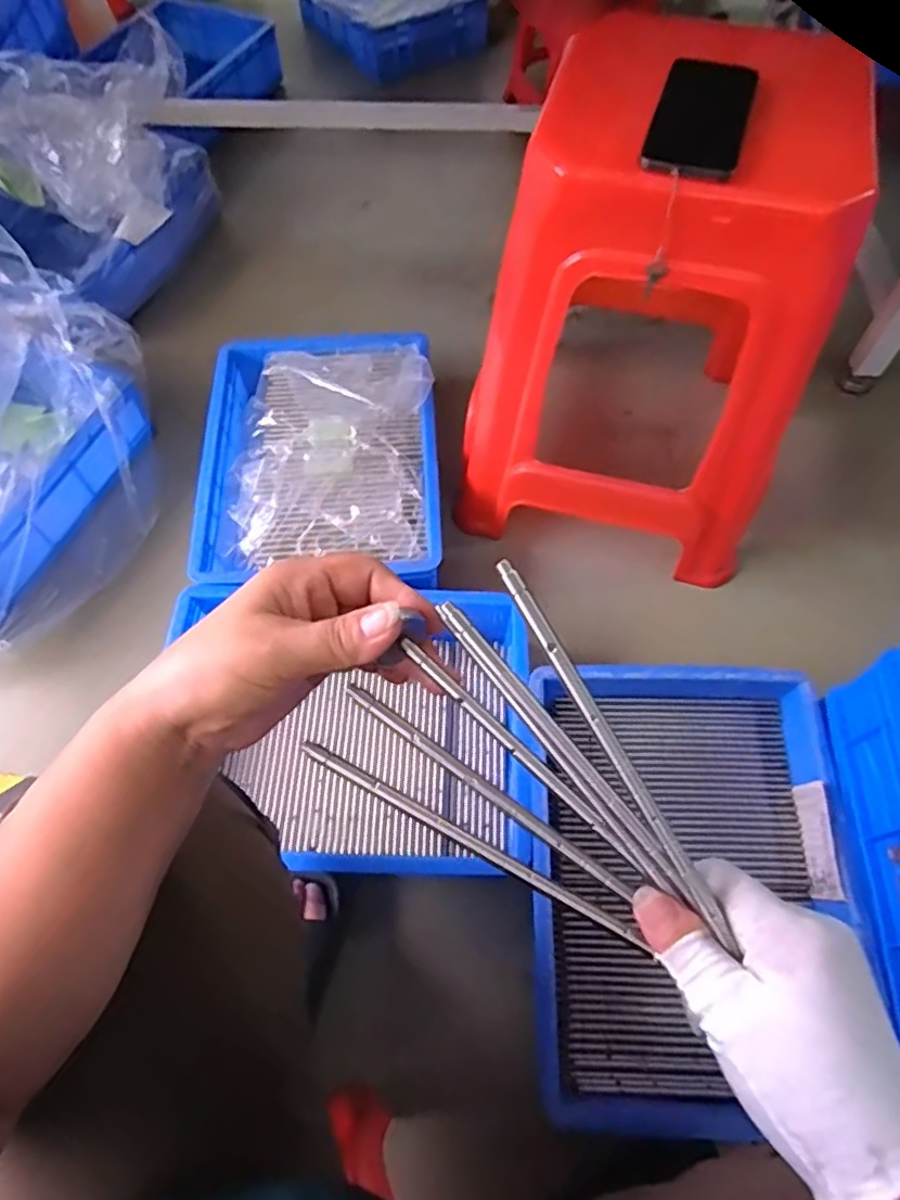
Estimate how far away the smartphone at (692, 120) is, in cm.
55.6
